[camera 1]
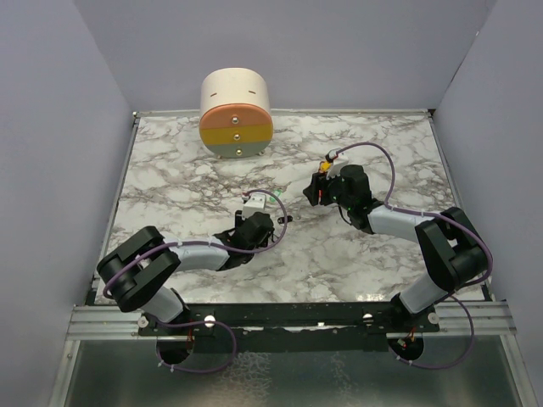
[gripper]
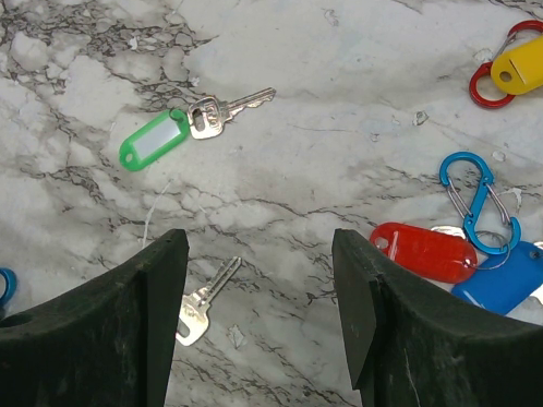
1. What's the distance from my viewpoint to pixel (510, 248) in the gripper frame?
~19.0 centimeters
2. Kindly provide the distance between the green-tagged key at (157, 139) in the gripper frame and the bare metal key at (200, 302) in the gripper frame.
~9.7 centimeters
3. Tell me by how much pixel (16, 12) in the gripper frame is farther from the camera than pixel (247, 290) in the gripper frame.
~8.4 centimeters
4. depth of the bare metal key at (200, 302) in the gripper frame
~22.6 centimeters
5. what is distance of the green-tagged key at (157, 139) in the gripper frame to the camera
~25.1 centimeters
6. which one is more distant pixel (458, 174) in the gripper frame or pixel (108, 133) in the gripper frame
pixel (108, 133) in the gripper frame
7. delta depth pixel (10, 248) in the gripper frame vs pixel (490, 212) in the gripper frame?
~6.8 centimeters
